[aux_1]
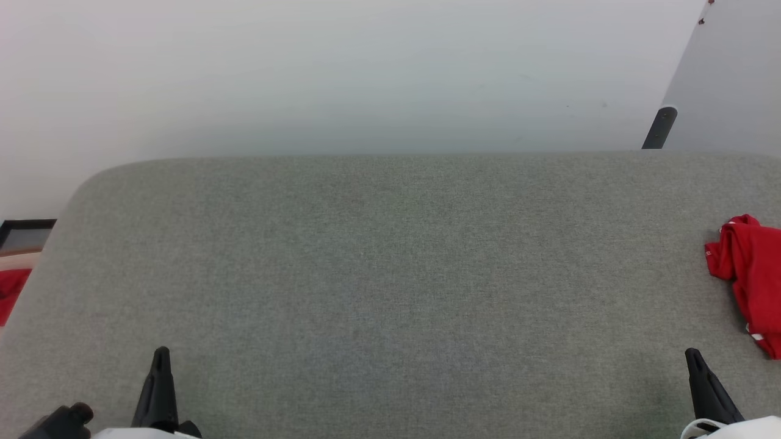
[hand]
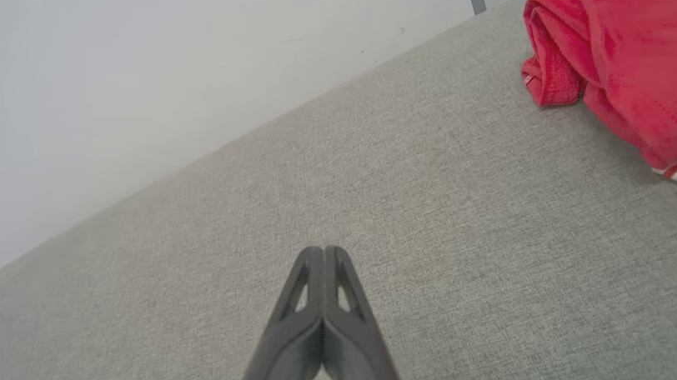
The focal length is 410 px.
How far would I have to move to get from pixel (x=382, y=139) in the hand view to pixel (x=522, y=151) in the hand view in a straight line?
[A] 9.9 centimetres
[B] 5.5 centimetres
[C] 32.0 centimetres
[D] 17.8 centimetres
[A] 9.9 centimetres
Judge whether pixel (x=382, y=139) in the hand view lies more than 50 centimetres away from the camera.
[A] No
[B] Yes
[A] No
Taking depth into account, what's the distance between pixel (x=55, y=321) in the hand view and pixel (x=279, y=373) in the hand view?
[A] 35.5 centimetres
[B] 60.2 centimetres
[A] 35.5 centimetres
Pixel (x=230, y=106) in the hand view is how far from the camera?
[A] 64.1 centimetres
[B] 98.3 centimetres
[A] 64.1 centimetres
